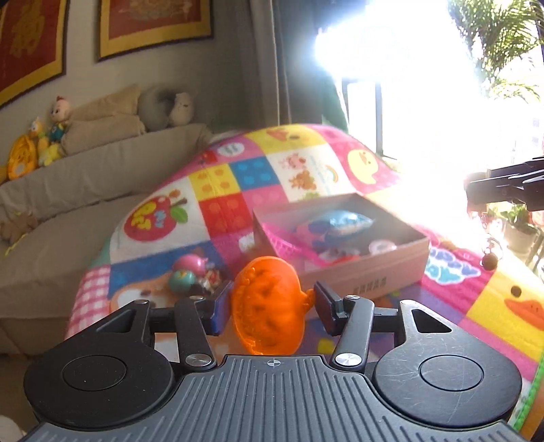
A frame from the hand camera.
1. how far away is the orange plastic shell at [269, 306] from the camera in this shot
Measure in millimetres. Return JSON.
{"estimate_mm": 126}
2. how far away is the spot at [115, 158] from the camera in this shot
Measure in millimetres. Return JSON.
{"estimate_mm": 1023}
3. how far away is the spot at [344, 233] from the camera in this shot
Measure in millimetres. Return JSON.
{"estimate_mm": 345}
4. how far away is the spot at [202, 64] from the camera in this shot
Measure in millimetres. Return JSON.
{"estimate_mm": 1185}
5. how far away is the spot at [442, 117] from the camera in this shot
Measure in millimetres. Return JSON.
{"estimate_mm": 1560}
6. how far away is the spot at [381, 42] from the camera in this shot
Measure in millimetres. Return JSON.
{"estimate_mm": 1798}
